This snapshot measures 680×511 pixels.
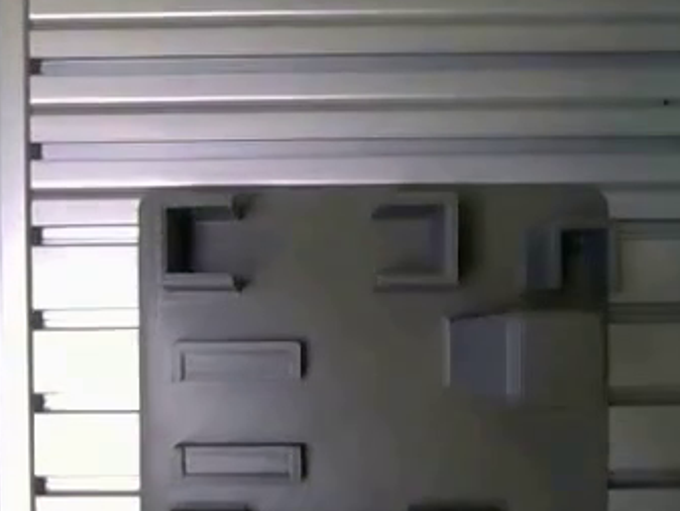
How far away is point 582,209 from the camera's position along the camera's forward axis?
0.383 m

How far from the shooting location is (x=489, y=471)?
36.5 cm

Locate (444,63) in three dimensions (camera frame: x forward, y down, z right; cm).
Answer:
(39.0, -8.9, 4.8)

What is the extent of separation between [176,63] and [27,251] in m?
0.113

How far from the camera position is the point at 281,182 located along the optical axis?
14.96 inches

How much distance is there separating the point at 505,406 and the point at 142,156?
20.6cm

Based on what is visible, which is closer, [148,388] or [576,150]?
[148,388]

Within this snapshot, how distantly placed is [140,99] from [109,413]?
14.8 cm

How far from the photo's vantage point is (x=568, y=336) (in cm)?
23.4

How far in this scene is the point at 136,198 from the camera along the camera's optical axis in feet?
1.236

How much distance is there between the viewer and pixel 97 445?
1.191 ft

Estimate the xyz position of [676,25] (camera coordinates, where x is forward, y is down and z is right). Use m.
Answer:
(0.396, -0.106, 0.157)

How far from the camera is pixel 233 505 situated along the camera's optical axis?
354mm

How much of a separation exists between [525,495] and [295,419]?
0.370 ft

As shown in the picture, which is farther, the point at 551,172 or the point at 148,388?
the point at 551,172

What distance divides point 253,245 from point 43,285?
10.1cm

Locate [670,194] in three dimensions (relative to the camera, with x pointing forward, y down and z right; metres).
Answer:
(0.388, -0.027, 0.155)

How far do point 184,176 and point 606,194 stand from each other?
198mm

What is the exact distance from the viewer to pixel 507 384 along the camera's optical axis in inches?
9.32

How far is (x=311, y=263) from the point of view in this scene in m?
0.370
